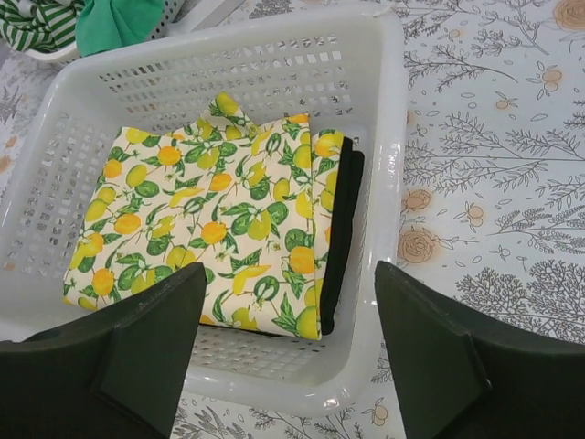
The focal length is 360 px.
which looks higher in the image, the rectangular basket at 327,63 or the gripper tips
the rectangular basket at 327,63
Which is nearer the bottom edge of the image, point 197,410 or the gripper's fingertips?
point 197,410
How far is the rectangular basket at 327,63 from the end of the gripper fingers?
202 millimetres
